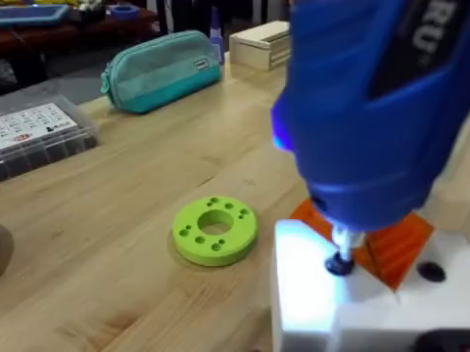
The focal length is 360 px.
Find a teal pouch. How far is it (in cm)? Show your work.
Pixel: (160, 67)
Endpoints: (147, 41), (172, 100)
Size in pixels = sqrt((172 - 147)**2 + (100 - 41)**2) = 64 px
Physical size ~ 10.4 cm
Distance = focal length * physical size / size in pixels = 360 * 10.4 / 64 = 58.5 cm
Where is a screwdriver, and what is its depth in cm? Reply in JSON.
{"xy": [390, 108], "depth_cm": 9.4}
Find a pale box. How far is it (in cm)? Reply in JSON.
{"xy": [261, 44], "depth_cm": 75.7}
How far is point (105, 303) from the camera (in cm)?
32.0
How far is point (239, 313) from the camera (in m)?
0.317
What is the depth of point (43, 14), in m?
1.359
